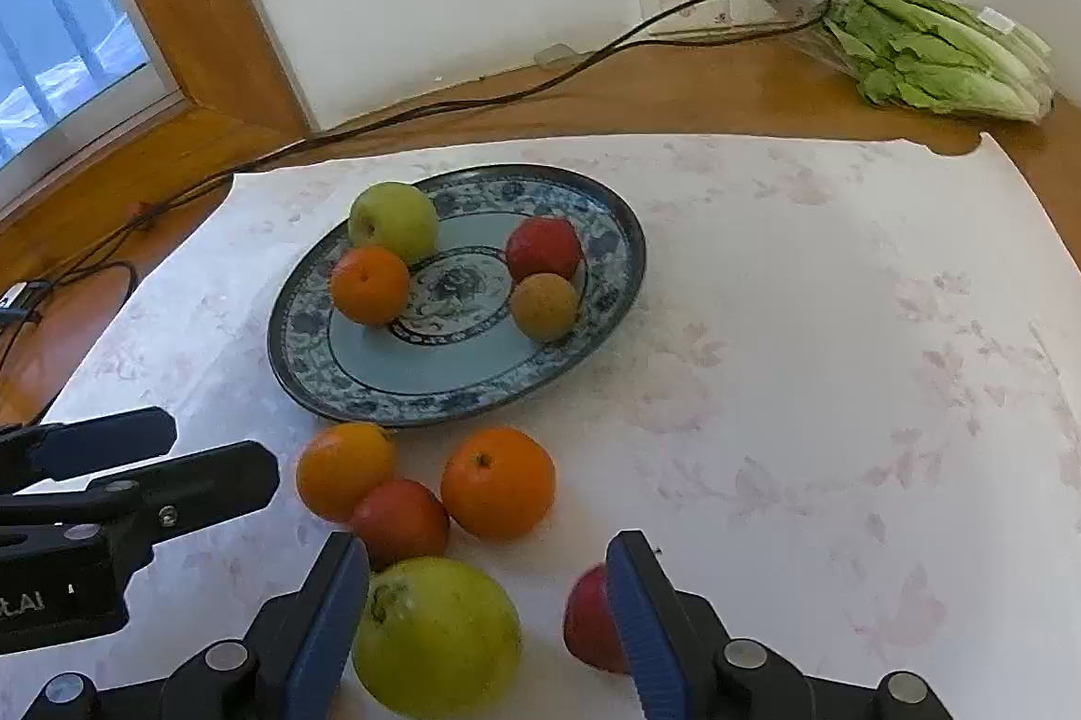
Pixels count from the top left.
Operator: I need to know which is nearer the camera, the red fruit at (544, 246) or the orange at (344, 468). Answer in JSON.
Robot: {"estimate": "orange"}
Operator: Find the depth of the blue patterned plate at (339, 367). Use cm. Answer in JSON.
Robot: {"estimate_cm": 24.7}
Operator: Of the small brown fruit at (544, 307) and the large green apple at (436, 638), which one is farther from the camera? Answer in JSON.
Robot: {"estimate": "small brown fruit"}
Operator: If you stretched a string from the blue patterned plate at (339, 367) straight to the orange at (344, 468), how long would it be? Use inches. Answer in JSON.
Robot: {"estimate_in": 3.0}
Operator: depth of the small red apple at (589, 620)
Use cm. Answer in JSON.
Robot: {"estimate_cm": 13.7}
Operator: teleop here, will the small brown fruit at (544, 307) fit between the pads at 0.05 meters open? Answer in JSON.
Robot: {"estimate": true}
